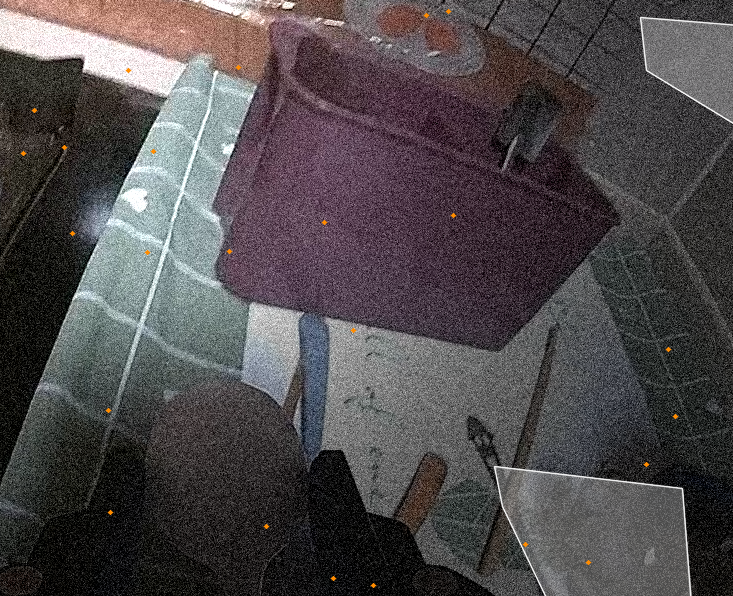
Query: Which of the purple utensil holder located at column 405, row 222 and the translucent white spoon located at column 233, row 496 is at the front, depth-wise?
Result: The translucent white spoon.
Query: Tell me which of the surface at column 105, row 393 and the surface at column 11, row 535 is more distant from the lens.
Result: The surface at column 105, row 393.
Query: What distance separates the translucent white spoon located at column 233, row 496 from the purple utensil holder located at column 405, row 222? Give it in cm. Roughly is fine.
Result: 17 cm.
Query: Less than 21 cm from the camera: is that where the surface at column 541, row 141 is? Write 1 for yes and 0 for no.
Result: 0
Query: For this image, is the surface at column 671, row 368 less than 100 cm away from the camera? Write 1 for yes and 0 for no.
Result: 1
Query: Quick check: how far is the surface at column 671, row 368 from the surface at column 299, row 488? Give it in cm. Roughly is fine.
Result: 43 cm.
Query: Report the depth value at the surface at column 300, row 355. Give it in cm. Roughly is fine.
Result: 28 cm.
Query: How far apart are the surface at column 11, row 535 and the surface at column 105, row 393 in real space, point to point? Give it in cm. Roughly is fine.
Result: 7 cm.
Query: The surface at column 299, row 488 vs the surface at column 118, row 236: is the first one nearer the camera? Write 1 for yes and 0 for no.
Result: 1
